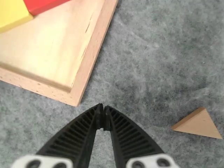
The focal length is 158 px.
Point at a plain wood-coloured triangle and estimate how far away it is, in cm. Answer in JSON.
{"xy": [197, 124], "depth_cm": 13.9}
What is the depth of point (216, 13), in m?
0.143
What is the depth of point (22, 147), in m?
0.142
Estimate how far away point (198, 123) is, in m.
0.139
